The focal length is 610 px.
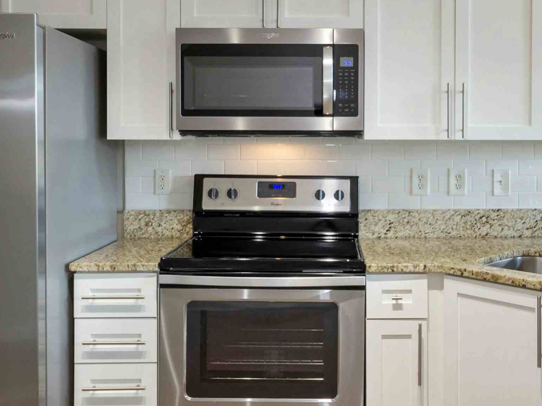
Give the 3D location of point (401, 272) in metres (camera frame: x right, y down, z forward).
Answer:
(0.44, 0.23, 2.01)

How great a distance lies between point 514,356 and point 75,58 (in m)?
1.76

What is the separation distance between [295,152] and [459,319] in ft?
3.44

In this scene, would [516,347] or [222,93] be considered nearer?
[516,347]

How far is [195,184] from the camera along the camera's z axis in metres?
2.67

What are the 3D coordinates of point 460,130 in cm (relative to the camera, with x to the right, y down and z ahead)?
(72, -27, 228)

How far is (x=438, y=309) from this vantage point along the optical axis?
201 cm

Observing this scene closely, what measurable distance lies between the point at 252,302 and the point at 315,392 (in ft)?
1.21

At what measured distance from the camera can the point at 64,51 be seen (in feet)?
6.95

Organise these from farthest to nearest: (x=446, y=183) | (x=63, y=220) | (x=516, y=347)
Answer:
(x=446, y=183) → (x=63, y=220) → (x=516, y=347)

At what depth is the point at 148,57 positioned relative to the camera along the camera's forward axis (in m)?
2.36

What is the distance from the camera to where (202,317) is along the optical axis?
2.09 m

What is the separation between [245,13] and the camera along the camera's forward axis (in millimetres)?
2339

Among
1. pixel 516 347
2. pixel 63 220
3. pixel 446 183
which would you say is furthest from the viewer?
pixel 446 183

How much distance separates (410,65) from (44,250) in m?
1.43

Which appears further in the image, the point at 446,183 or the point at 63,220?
the point at 446,183

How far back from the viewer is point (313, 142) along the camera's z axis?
2.65 metres

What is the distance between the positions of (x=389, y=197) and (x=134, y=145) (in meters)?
1.13

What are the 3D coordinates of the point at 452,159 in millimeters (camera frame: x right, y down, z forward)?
(791, -187, 2605)

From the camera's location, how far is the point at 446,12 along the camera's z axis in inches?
88.7

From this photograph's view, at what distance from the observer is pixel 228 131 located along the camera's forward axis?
2335 millimetres

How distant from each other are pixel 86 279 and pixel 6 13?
884 millimetres
